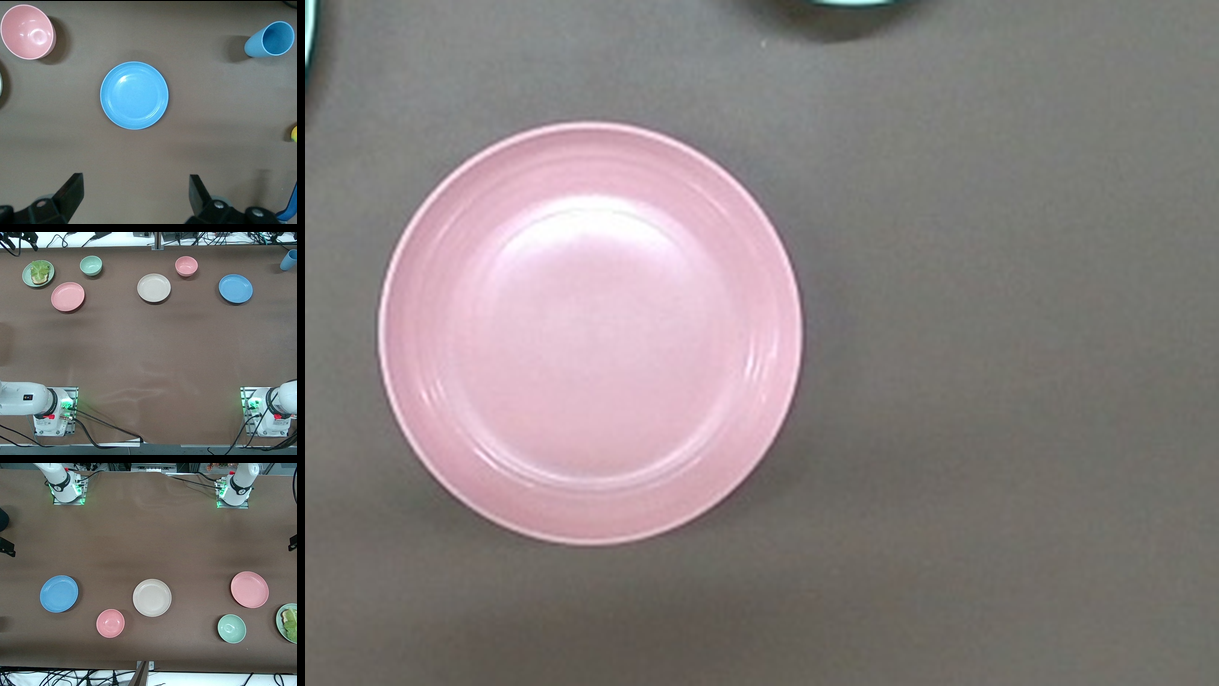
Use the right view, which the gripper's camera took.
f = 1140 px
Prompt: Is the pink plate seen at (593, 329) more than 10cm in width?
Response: yes

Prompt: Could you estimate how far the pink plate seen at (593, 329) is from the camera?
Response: 0.551m

